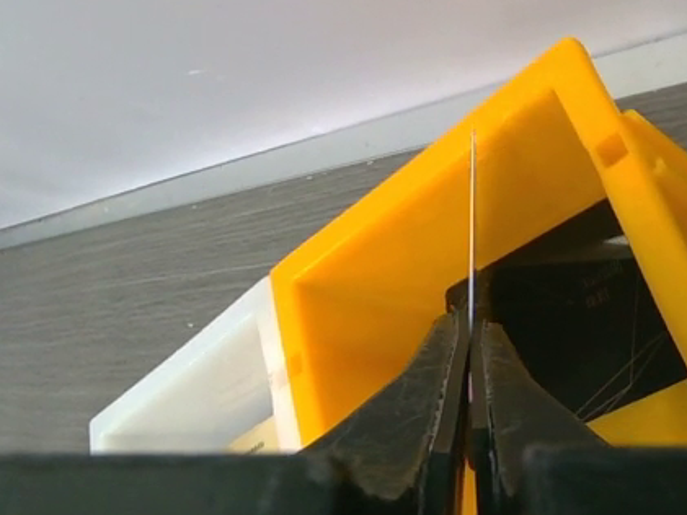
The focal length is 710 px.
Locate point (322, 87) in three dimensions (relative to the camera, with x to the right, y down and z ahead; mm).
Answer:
(-8, -75, 319)

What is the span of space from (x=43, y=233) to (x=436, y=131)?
0.41m

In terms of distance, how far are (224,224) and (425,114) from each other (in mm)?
147

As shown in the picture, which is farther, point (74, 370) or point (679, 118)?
point (74, 370)

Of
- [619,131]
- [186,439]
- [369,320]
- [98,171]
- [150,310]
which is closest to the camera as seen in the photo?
[619,131]

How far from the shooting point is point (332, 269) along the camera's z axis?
21.1cm

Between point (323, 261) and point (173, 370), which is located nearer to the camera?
point (323, 261)

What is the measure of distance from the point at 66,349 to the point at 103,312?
5.3 cm

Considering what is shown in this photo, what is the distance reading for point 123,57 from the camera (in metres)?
0.33

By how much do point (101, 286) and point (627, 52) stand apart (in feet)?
1.26

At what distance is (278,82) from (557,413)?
25.8cm

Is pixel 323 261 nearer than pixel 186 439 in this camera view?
Yes

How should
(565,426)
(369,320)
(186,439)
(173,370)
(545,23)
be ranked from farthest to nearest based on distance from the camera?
1. (186,439)
2. (173,370)
3. (545,23)
4. (369,320)
5. (565,426)

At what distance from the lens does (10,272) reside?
0.64 m

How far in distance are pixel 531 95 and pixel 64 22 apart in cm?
21.3

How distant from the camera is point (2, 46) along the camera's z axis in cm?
33.4

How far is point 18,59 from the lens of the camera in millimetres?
344

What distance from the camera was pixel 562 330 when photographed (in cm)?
21.3

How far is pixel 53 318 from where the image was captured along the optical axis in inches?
22.00

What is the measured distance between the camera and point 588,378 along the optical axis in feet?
0.68

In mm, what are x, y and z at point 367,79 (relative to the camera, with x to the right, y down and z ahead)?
(11, -76, 305)

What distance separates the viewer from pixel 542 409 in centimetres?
9.1

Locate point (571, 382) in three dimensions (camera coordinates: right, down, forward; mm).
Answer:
(70, 39, 208)
